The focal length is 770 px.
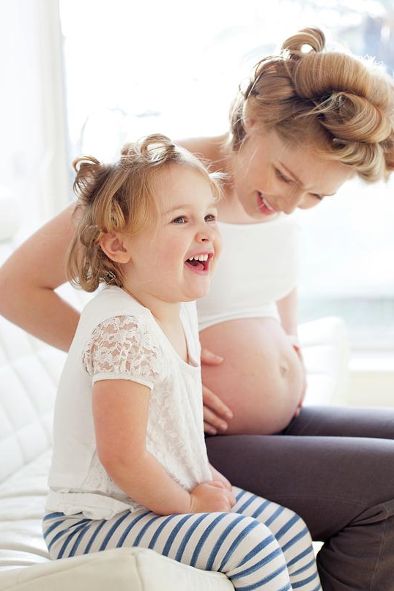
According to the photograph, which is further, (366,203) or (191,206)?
(366,203)

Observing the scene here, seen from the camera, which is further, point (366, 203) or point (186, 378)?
point (366, 203)

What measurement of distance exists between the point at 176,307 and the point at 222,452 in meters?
0.27

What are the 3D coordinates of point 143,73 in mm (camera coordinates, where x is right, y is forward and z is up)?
(-197, 2817, 812)

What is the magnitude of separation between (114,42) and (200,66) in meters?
0.32

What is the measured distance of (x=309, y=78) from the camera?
122cm

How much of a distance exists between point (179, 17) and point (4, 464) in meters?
1.90

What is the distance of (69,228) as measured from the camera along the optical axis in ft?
3.96

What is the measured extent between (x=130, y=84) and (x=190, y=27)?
0.98 ft

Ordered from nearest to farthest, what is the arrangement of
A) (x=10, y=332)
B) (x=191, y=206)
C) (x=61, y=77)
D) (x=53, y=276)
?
(x=191, y=206) < (x=53, y=276) < (x=10, y=332) < (x=61, y=77)

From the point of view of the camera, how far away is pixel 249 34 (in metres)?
2.80

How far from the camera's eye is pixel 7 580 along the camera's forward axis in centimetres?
87

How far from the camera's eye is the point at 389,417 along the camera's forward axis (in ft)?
4.47

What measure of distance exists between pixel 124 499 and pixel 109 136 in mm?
1983

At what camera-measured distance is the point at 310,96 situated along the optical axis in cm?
123

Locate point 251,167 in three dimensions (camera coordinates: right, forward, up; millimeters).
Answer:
(91, 1287, 214)

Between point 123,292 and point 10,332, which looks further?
point 10,332

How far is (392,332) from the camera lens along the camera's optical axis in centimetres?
302

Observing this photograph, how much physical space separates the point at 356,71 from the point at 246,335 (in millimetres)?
472

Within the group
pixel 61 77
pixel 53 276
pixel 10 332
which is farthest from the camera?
pixel 61 77

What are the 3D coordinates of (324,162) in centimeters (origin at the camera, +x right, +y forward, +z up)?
(21, 124, 21)

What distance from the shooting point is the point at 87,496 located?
1.03m

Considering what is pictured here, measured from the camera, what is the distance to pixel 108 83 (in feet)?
9.26
